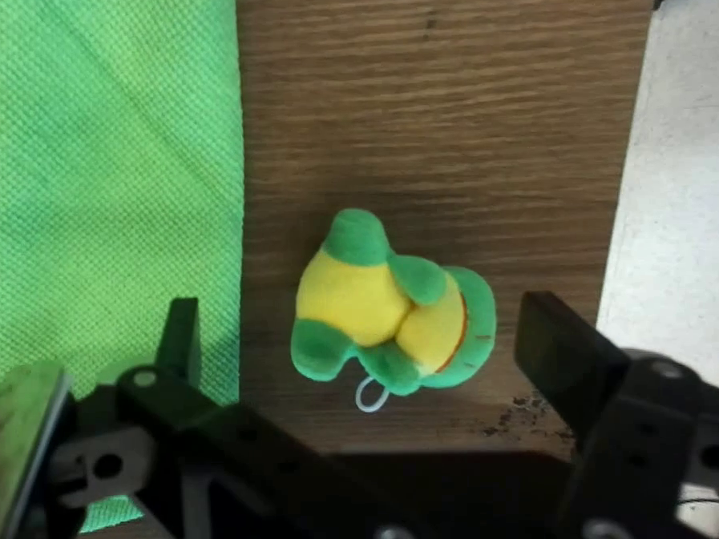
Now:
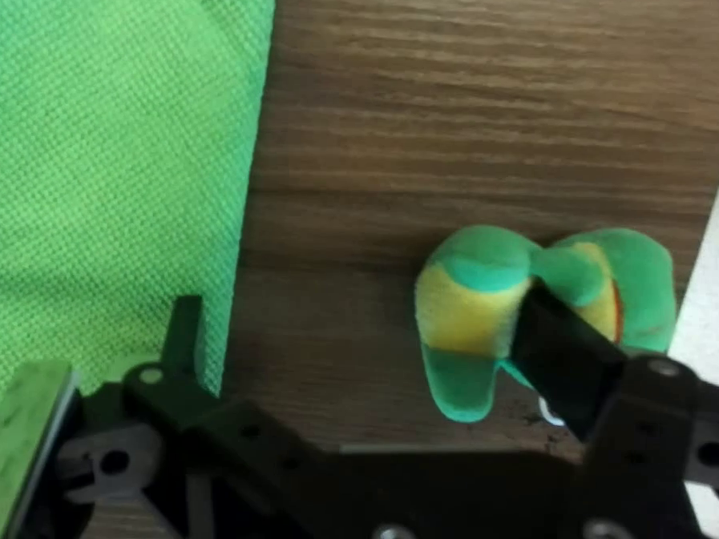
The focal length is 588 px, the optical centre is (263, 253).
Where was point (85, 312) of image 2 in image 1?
hidden
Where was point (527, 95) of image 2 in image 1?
[450, 193]
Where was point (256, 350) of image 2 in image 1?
[263, 408]
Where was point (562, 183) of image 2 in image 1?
[487, 253]
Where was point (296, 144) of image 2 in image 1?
[274, 251]
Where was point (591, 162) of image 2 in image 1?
[508, 235]
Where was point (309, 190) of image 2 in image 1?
[289, 284]
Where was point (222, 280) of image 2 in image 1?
[230, 369]
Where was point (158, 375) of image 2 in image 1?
on the gripper
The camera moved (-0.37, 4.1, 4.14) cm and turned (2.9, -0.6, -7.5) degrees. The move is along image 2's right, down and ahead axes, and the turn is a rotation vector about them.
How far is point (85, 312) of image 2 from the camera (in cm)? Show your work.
Same point in image 1: hidden, so can't triangulate
Estimated depth ≈ 15.9 cm
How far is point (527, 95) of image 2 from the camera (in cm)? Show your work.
Same point in image 1: (450, 193)
Lens distortion: small
With the camera's turn undone = (450, 193) rotated by (-2.9, 0.6, 7.5) degrees = (461, 248)
Shift in y = 248 − 95 = 153 px
Pixels from centre = 248 − 253 = -5 px
Depth = (focal length × move down − pixels from centre × move ahead) / shift = (588 × 4.1 − (-5) × 4.14) / 153 = (2410.8 − (-20.7)) / 153 = 2431.5 / 153 = 15.9 cm
